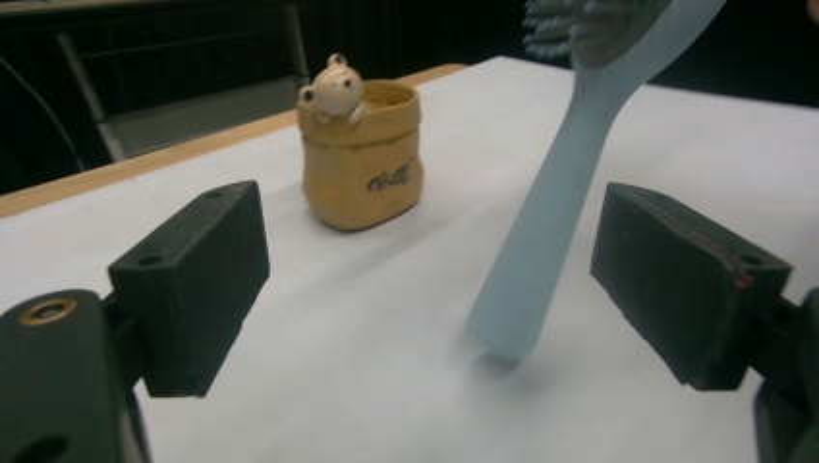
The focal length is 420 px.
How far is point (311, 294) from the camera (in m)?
0.230
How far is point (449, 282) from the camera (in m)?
0.234
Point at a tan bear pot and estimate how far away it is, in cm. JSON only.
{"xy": [362, 180], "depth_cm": 25.6}
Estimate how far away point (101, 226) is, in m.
0.294
